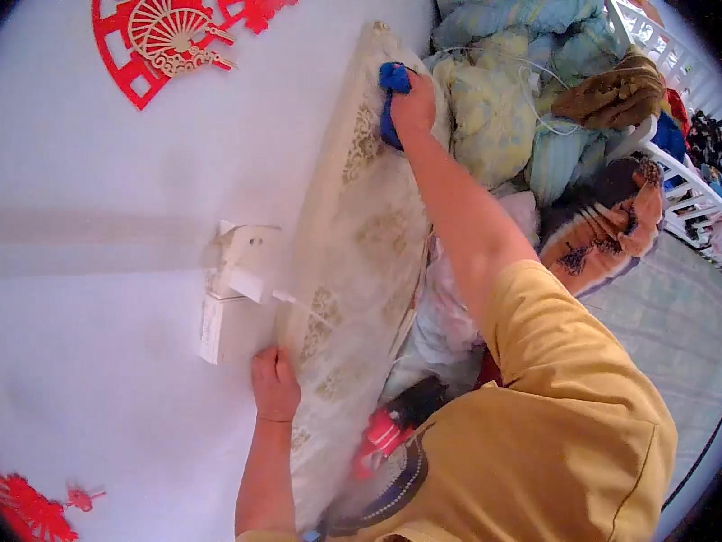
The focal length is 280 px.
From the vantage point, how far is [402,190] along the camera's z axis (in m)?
0.518

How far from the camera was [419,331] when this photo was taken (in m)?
0.882

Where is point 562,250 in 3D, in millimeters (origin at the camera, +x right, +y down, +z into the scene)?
(478, -47, 528)

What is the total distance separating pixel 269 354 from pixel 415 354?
631 millimetres

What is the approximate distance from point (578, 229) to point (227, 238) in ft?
2.340

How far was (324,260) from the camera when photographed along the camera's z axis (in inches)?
16.95

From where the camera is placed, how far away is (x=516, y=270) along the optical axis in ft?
0.799

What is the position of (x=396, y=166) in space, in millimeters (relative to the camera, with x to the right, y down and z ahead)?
(66, -190, 483)

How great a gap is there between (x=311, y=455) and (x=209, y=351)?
48.9 centimetres

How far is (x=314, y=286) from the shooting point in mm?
434

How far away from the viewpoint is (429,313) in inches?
33.31

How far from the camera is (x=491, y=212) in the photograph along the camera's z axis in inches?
12.65

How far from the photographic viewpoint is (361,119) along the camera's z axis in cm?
39.2

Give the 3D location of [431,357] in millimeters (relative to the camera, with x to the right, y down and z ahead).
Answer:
(242, 295, 898)

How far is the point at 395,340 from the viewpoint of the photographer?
80.5 centimetres

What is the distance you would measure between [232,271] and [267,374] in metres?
0.188
